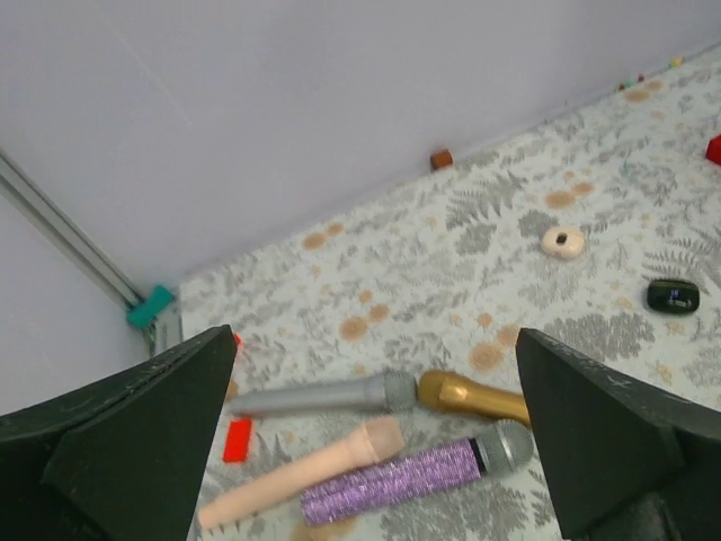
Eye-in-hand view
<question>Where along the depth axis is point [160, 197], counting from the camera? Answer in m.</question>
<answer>0.730 m</answer>
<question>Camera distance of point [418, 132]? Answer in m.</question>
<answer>0.800 m</answer>
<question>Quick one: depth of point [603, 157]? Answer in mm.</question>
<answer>741 mm</answer>
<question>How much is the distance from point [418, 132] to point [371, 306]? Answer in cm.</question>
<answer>31.5 cm</answer>
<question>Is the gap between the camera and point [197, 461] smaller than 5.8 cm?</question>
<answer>no</answer>
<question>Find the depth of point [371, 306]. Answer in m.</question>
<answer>0.676 m</answer>
